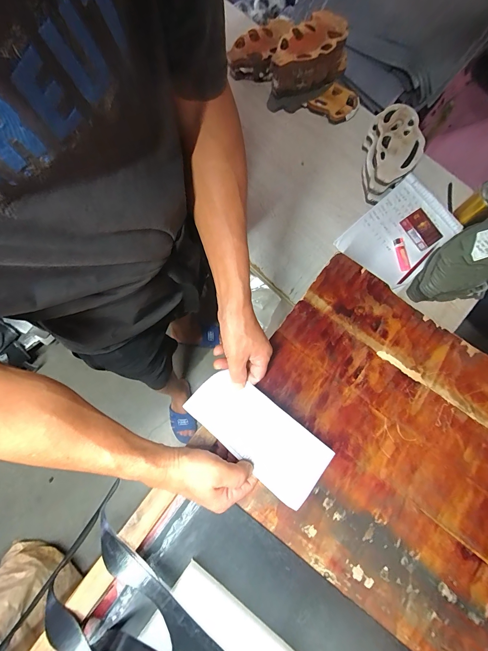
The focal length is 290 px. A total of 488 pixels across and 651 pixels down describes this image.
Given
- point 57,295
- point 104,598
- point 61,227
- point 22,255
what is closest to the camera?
point 22,255

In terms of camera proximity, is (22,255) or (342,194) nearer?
(22,255)

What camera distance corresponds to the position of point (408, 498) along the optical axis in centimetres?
44.8

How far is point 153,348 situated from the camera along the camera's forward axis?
65.9cm

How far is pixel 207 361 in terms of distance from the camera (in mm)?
1271

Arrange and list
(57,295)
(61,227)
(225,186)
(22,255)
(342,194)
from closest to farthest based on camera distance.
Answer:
(22,255) < (61,227) < (57,295) < (225,186) < (342,194)

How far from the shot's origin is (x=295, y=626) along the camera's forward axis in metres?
0.397

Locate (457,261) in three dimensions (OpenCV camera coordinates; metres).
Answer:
(0.409, -0.122, 0.554)

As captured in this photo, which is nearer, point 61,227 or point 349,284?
point 61,227

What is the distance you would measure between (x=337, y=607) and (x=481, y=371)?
43.0cm

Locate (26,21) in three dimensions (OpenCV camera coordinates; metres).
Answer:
(-0.120, -0.167, 0.159)

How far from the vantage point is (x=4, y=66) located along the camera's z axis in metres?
0.156

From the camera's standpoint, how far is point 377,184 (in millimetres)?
700

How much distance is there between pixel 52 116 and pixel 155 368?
63.0cm

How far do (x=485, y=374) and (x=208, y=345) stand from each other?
1014 millimetres

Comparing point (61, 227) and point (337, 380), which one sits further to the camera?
point (337, 380)

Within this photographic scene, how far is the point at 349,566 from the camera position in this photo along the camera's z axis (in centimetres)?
42.2

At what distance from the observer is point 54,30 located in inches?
6.72

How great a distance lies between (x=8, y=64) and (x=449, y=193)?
93.9 centimetres

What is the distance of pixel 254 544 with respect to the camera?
419 mm

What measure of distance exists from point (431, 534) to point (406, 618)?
0.115 m

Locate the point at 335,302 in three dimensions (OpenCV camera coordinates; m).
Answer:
(0.166, -0.041, 0.525)

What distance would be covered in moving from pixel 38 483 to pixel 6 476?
135mm
